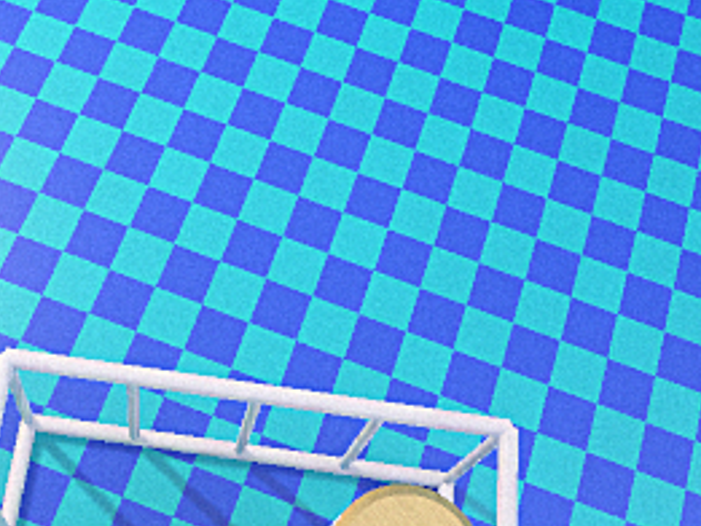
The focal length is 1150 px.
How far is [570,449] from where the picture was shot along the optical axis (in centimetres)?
54.6

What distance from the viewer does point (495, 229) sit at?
0.581 meters

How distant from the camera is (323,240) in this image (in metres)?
0.564

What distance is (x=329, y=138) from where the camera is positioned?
1.919ft

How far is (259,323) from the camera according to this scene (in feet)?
1.782

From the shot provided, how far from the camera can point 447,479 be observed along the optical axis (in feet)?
1.697

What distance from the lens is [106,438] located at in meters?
0.506

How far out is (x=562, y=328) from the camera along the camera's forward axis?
568 millimetres

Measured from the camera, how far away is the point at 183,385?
16.53 inches
